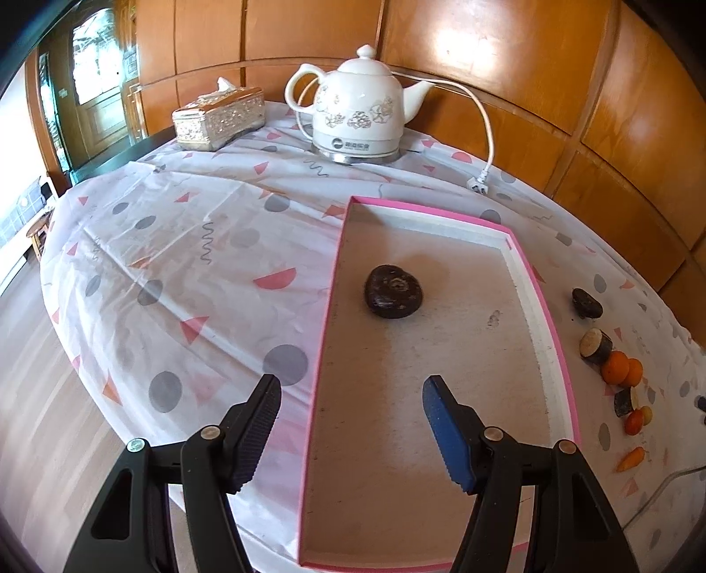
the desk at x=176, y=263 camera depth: 9 in
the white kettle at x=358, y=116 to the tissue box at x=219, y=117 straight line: 11 in
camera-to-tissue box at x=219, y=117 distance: 15 in
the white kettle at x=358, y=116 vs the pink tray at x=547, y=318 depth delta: 5 in
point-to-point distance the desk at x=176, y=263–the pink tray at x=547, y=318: 14 in
